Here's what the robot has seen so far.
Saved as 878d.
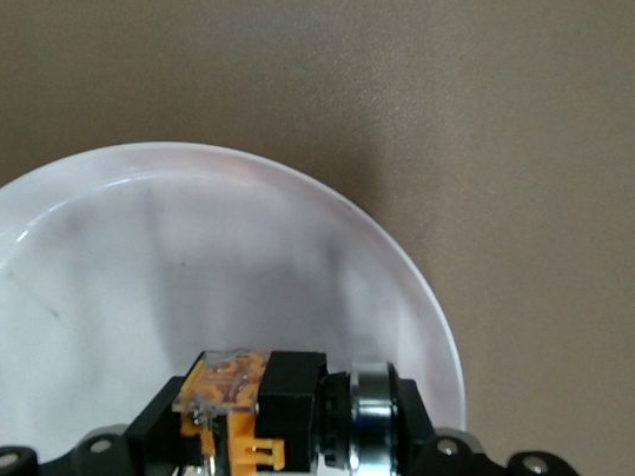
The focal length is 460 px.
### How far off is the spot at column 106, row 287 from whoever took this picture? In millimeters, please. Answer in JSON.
{"value_mm": 155}

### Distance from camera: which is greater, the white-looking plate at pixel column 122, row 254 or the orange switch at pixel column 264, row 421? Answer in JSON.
{"value": "white-looking plate"}

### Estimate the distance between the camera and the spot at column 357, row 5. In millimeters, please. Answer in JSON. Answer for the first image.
{"value_mm": 142}

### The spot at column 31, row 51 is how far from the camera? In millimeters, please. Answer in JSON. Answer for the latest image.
{"value_mm": 143}

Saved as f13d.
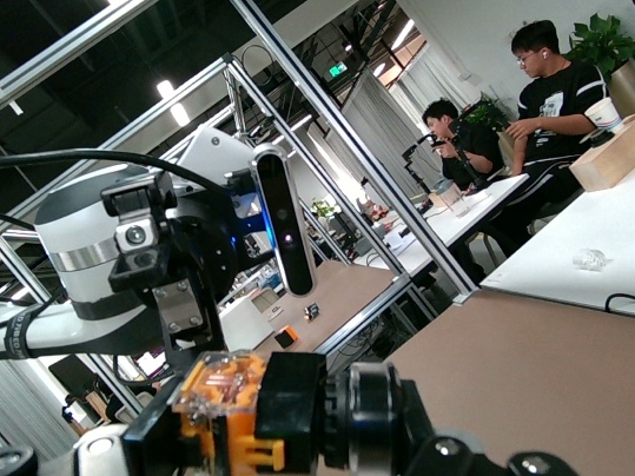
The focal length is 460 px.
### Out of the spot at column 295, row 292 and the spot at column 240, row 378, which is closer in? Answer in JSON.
{"value": "spot at column 240, row 378"}

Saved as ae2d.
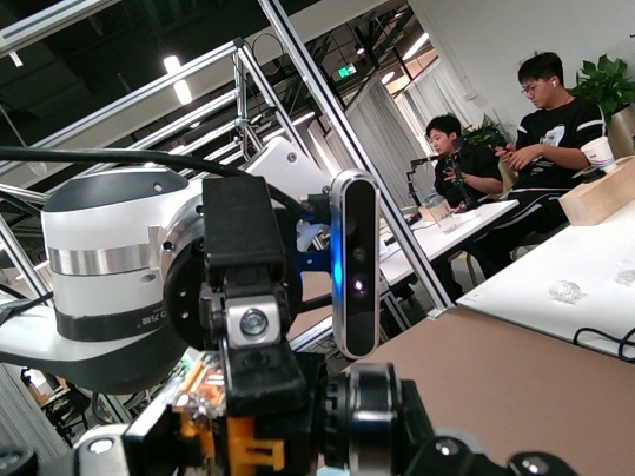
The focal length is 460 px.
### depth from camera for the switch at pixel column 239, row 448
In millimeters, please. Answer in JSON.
{"value_mm": 118}

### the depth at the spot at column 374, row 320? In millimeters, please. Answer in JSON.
{"value_mm": 218}

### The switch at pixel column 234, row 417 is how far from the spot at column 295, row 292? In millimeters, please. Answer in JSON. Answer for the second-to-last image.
{"value_mm": 165}

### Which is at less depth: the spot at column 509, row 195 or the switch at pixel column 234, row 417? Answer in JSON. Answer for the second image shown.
{"value": "switch at pixel column 234, row 417"}

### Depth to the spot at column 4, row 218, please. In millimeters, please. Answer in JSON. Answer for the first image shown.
{"value_mm": 140}

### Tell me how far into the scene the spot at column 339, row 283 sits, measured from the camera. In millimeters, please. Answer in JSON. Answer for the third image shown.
{"value_mm": 215}

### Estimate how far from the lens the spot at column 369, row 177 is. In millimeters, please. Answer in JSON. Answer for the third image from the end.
{"value_mm": 152}

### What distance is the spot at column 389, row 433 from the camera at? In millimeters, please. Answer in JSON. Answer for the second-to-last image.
{"value_mm": 125}

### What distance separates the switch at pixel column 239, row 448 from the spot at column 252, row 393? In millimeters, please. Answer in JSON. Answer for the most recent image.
{"value_mm": 16}

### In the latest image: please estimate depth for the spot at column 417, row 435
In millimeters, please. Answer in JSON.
{"value_mm": 119}

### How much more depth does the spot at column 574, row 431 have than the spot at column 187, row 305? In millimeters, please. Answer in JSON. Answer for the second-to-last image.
{"value_mm": 322}

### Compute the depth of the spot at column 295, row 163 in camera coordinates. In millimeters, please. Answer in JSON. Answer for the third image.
{"value_mm": 266}

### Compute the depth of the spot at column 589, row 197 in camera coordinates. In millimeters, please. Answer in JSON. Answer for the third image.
{"value_mm": 1207}

